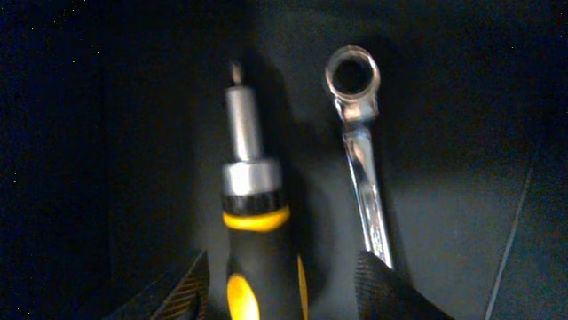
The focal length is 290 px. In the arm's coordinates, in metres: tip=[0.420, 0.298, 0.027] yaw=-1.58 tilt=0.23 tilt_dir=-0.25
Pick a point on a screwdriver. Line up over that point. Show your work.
Screwdriver: pixel (257, 231)
Spot straight below the gripper: (280, 258)
Gap right in the picture ~ -0.008 m
Gap up in the picture ~ 0.009 m
Picture right, in the arm's axes = (cos(yaw), sin(yaw)) = (cos(-1.58), sin(-1.58)) = (-0.009, -1.000)
Picture up, in the arm's axes = (-sin(yaw), cos(yaw)) = (1.000, -0.009)
Move = gap right * picture right + gap up * picture up = -0.008 * (-0.009, -1.000) + 0.009 * (1.000, -0.009) = (0.009, 0.008) m
Goal = tip + move = (0.420, 0.298) + (0.009, 0.008) = (0.429, 0.306) m
Distance to move = sqrt(0.009**2 + 0.008**2) = 0.012 m
Lined up to begin with (within 0.02 m)? 0.012 < 0.02, so yes
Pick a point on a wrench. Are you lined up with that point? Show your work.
Wrench: pixel (364, 169)
Spot straight below the gripper: (280, 258)
Gap right in the picture ~ 0.034 m
Gap up in the picture ~ 0.026 m
Picture right, in the arm's axes = (cos(yaw), sin(yaw)) = (cos(-1.58), sin(-1.58)) = (-0.009, -1.000)
Picture up, in the arm's axes = (-sin(yaw), cos(yaw)) = (1.000, -0.009)
Move = gap right * picture right + gap up * picture up = 0.034 * (-0.009, -1.000) + 0.026 * (1.000, -0.009) = (0.026, -0.034) m
Goal = tip + move = (0.420, 0.298) + (0.026, -0.034) = (0.446, 0.264) m
Distance to move = sqrt(0.026**2 + (-0.034)**2) = 0.043 m
Lined up (within 0.02 m)? 0.043 >= 0.02, so no
